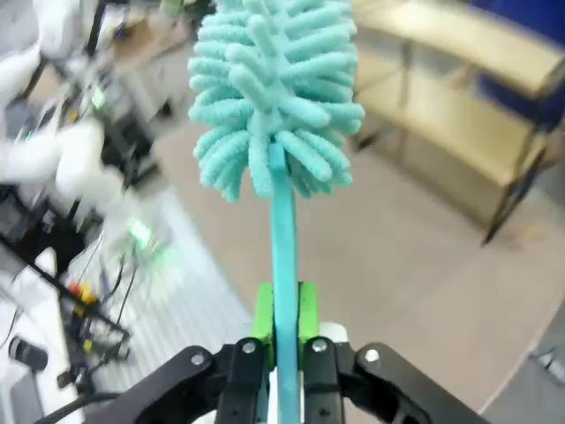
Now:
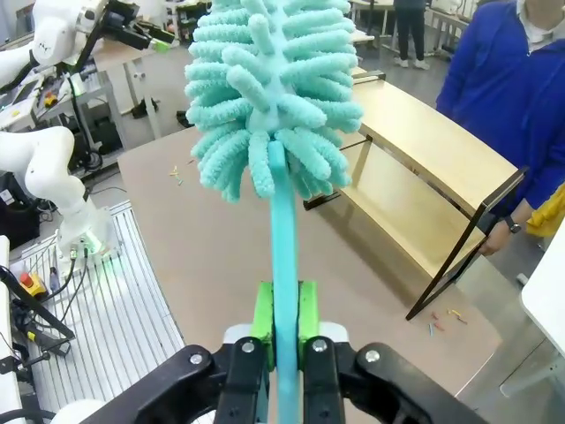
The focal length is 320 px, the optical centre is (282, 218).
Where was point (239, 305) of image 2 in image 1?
[306, 262]
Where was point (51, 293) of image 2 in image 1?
[103, 297]
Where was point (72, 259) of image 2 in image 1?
[120, 259]
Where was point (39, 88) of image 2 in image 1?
[61, 110]
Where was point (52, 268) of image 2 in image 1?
[101, 273]
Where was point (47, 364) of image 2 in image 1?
[107, 370]
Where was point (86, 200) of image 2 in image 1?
[124, 194]
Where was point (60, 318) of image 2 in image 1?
[115, 321]
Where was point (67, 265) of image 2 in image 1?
[116, 266]
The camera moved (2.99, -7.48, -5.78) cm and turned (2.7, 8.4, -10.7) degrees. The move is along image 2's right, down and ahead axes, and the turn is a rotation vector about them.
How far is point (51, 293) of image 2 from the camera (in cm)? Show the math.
Same point in image 1: (103, 297)
Lens distortion: too large to triangulate
Depth ≈ 80.6 cm
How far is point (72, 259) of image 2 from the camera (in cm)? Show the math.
Same point in image 1: (120, 259)
Lens distortion: too large to triangulate
Depth ≈ 86.5 cm
